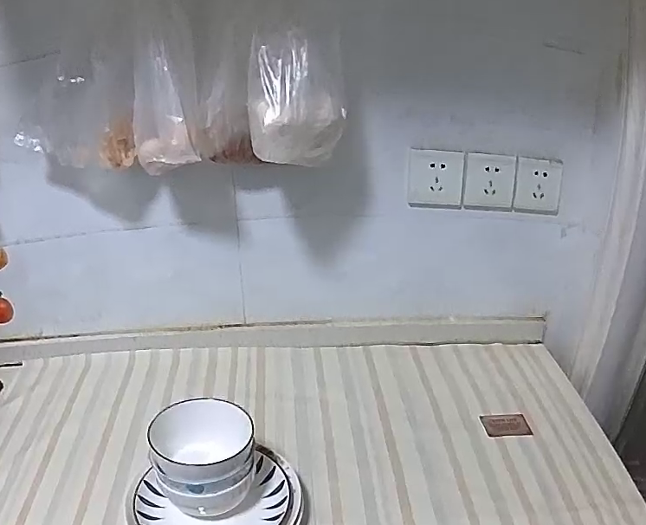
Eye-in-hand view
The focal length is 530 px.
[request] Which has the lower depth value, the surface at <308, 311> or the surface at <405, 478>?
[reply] the surface at <405, 478>
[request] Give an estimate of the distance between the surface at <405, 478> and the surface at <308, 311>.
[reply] Estimated: 33.6 cm.
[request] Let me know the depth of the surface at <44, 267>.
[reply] That's 78.5 cm.
